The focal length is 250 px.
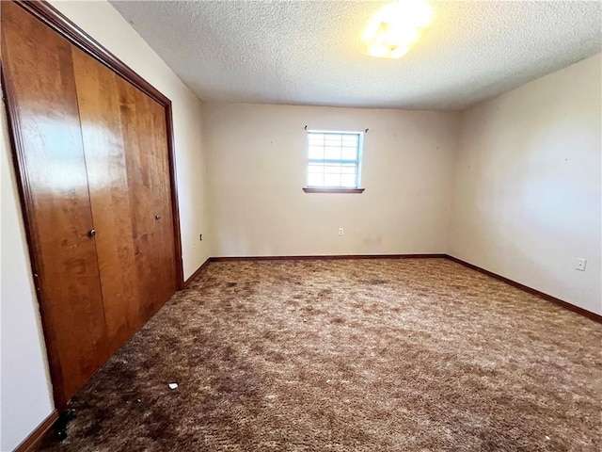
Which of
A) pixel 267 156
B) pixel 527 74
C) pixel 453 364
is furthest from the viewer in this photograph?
pixel 267 156

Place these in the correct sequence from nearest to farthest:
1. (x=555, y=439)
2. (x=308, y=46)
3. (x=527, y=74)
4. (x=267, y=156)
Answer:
(x=555, y=439) → (x=308, y=46) → (x=527, y=74) → (x=267, y=156)

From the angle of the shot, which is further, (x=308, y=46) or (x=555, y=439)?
(x=308, y=46)

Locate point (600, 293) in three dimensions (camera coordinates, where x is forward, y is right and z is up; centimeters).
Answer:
(220, 262, -59)

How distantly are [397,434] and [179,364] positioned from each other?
1311mm

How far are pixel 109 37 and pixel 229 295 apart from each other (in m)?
2.27

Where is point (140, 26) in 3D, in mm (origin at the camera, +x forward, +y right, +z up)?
(1834, -1171, 1452)

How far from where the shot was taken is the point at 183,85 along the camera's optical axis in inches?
114

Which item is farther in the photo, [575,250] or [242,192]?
[242,192]

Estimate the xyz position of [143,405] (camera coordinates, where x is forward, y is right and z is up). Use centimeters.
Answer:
(130, -82, -93)

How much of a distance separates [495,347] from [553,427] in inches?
25.5

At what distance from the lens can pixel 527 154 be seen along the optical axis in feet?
9.34

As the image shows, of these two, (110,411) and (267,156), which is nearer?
(110,411)

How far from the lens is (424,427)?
46.9 inches

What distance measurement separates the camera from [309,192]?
3.88m

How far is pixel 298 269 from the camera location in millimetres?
3527

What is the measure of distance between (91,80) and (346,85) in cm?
240

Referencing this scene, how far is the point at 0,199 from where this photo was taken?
0.96 meters

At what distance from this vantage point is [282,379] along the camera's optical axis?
4.91 ft

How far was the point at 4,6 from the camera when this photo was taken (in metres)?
0.99

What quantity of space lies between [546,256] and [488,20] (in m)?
2.35

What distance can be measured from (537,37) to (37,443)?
3889 millimetres

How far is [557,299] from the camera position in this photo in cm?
253
